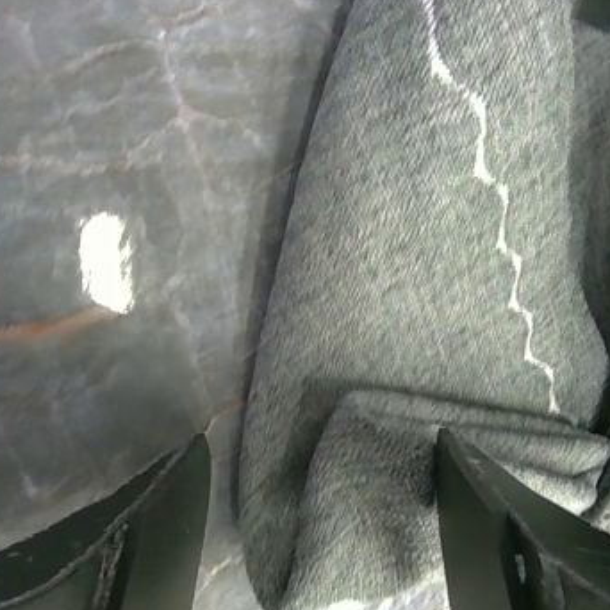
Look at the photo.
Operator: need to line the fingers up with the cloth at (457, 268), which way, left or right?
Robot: right
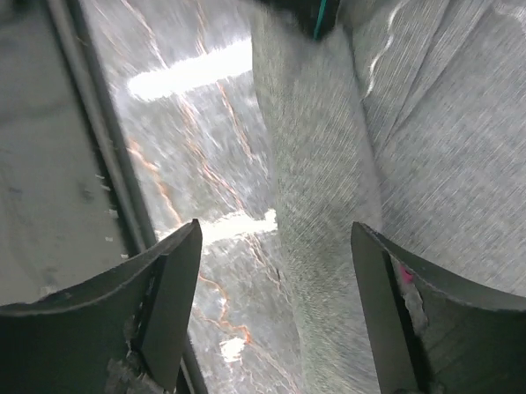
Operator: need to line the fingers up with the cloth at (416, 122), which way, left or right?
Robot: right
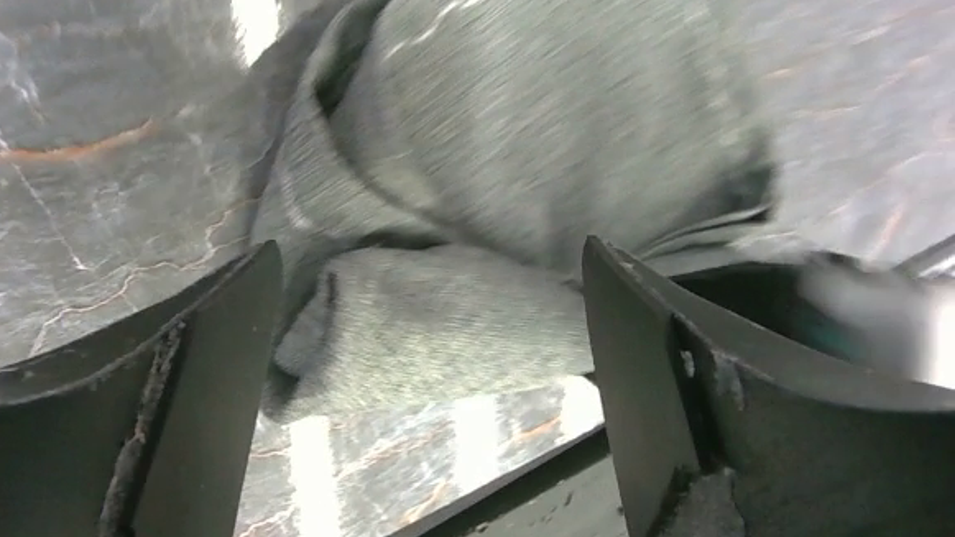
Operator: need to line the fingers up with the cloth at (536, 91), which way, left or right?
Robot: right
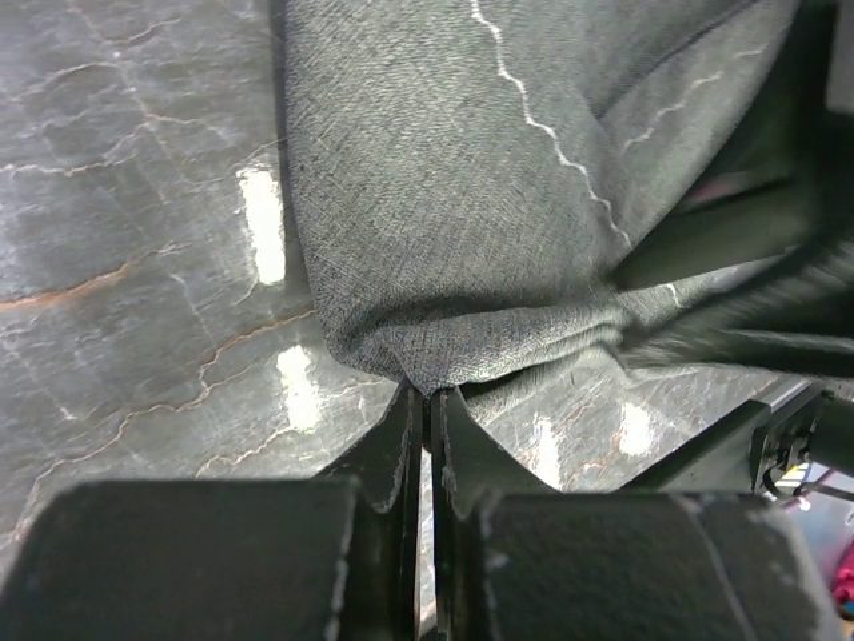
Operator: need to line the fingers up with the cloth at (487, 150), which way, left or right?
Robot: right
